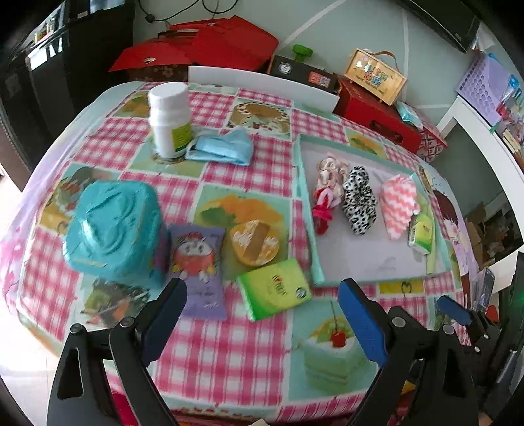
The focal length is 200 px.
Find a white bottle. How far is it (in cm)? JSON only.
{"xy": [170, 118], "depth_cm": 20.3}
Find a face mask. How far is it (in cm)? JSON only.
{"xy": [223, 147], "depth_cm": 25.5}
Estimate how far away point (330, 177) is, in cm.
26.2
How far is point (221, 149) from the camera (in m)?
0.255
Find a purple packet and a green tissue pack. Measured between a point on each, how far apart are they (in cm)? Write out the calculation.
Purple packet: pixel (199, 262), depth ≈ 18.8 cm
Green tissue pack: pixel (274, 289), depth ≈ 18.2 cm
Offset across the image ≈ 7.7 cm
Depth offset = 18.8 − 18.2 = 0.6 cm
Distance = √(offset across the image² + depth offset²) = √(7.7² + 0.6²) = 7.7 cm
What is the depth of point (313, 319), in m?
0.194
